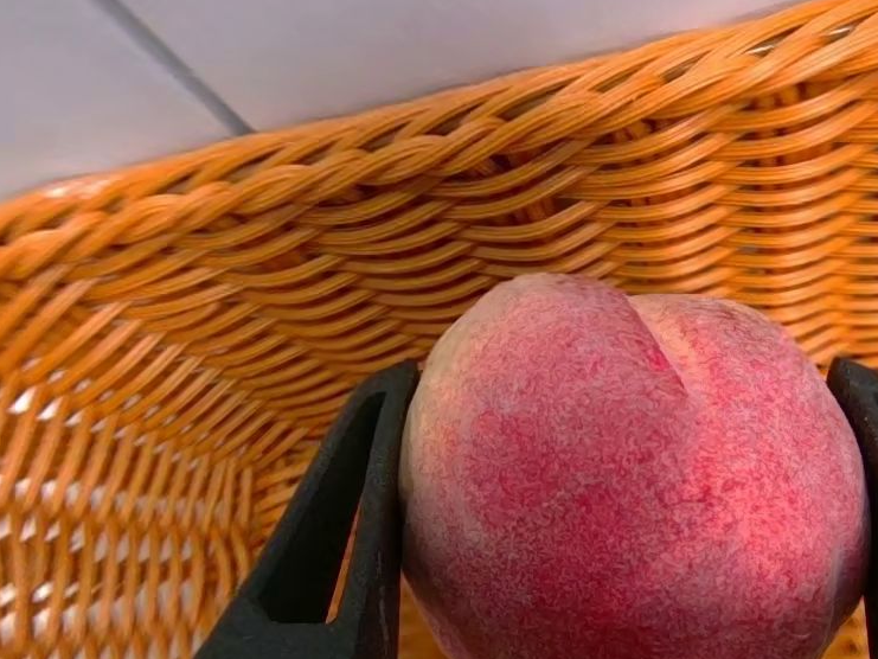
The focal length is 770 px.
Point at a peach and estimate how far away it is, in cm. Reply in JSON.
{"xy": [633, 490], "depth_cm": 9.2}
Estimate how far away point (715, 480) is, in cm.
9.3
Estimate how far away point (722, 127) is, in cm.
12.7
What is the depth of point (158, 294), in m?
0.152
